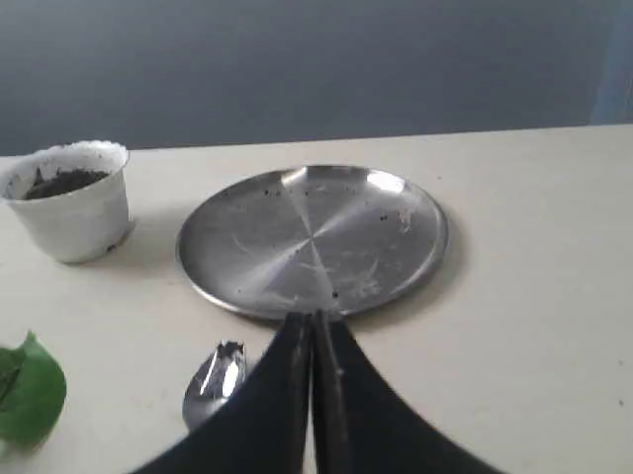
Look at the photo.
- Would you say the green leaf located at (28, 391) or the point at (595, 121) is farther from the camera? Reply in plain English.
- Of the green leaf located at (28, 391) and the point at (595, 121), the camera is farther from the point at (595, 121).
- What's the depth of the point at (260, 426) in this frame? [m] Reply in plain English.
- The distance from the camera to the point at (260, 426) is 0.070 meters.
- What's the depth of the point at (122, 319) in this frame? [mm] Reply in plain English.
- The range from the camera to the point at (122, 319) is 407 millimeters.
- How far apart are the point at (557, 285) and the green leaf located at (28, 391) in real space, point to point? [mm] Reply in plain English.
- Going straight from the point at (557, 285) to the green leaf located at (28, 391) covers 404 millimeters.
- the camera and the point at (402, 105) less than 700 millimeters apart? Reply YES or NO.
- NO
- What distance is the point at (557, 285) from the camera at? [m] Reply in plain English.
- Looking through the camera, the point at (557, 285) is about 0.399 meters away.
